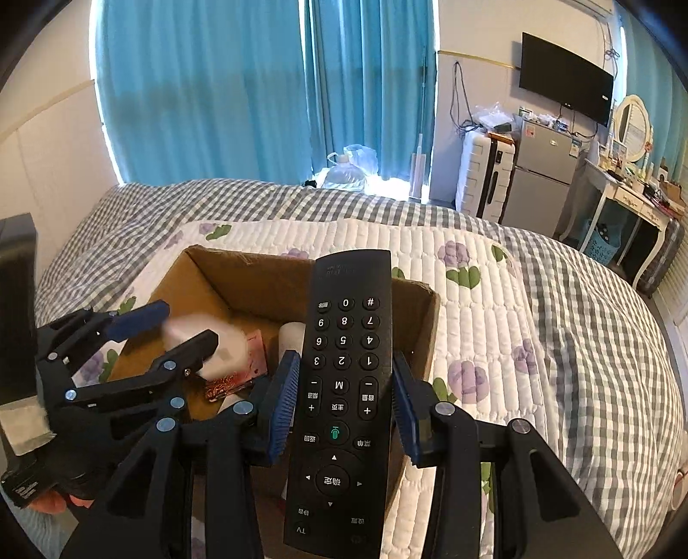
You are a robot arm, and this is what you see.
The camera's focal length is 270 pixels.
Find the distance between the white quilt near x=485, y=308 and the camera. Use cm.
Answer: 26.4
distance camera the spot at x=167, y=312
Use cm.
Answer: 16.9
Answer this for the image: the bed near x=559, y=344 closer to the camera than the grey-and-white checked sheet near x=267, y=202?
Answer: Yes
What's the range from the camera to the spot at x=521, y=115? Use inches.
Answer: 42.0
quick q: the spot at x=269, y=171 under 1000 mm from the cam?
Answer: No
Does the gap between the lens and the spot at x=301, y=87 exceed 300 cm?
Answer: No
